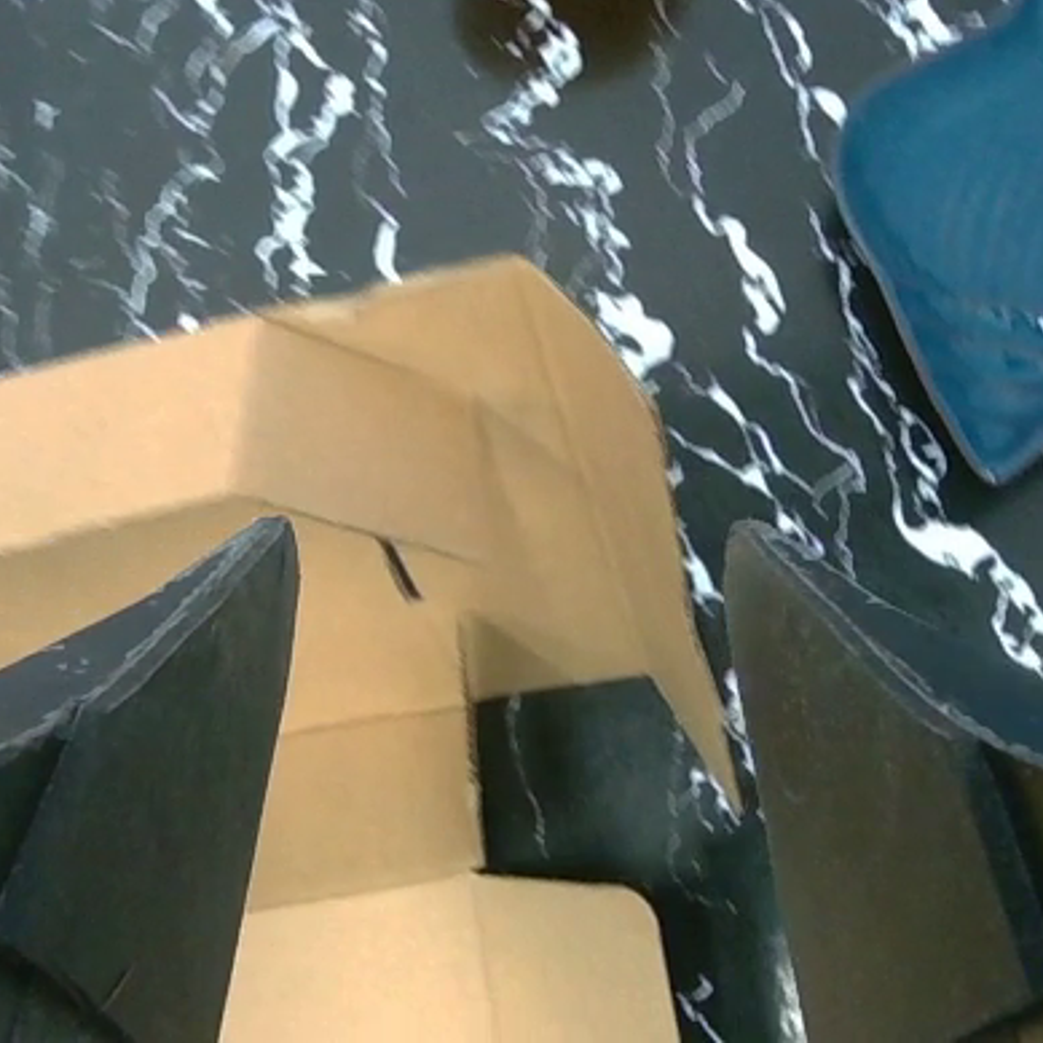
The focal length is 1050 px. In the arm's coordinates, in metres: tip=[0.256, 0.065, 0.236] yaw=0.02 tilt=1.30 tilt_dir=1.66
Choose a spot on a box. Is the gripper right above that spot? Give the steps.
Box: at (459, 451)
Going straight down, the gripper lands at: (667, 739)
Gap right in the picture: about -0.035 m
Gap up in the picture: about 0.054 m
Picture right, in the arm's axes = (cos(yaw), sin(yaw)) = (cos(0.02), sin(0.02)) = (1.000, 0.020)
Picture up, in the arm's axes = (-sin(yaw), cos(yaw)) = (-0.020, 1.000)
Move = gap right * picture right + gap up * picture up = -0.035 * (1.000, 0.020) + 0.054 * (-0.020, 1.000) = (-0.036, 0.053) m
Target = tip + move = (0.256, 0.065) + (-0.036, 0.053) = (0.220, 0.118) m
Length of the move = sqrt((-0.036)^2 + 0.053^2) = 0.064 m
Lined up (within 0.02 m)? 0.064 >= 0.02, so no
